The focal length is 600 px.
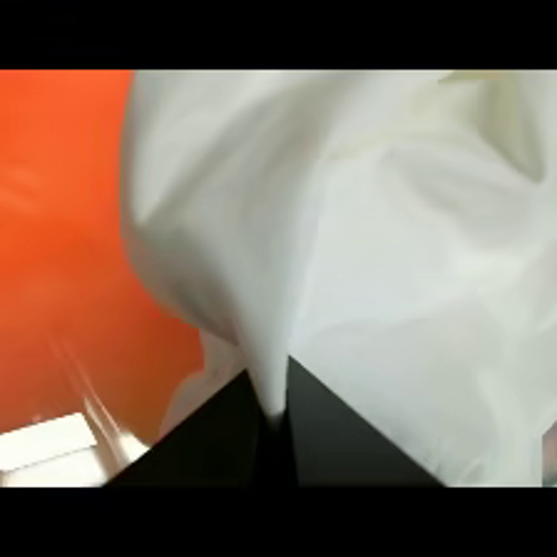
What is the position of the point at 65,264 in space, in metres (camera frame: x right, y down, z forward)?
(-0.056, -0.007, 0.174)

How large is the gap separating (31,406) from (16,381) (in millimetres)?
11

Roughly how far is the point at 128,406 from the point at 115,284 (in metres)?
0.046

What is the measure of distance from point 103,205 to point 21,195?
0.023 meters

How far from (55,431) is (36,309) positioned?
4.4 centimetres

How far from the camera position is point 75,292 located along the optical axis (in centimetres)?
17.9

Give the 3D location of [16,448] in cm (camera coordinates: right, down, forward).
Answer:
(-7.6, 5.1, 18.8)

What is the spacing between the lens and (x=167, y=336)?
7.97 inches

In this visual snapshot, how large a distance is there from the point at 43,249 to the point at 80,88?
46 millimetres

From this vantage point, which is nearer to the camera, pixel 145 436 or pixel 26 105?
pixel 26 105

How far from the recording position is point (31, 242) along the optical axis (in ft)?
0.546

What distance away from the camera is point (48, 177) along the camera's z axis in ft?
0.534

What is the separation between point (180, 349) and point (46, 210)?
67 millimetres

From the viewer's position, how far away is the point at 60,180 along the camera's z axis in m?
0.165

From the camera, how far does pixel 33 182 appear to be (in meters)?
0.161

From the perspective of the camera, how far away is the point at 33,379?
0.182 m

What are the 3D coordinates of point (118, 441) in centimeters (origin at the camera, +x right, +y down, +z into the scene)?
(-4.9, 5.3, 20.8)

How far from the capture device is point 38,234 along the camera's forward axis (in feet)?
0.547

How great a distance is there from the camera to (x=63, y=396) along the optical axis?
19.0 centimetres
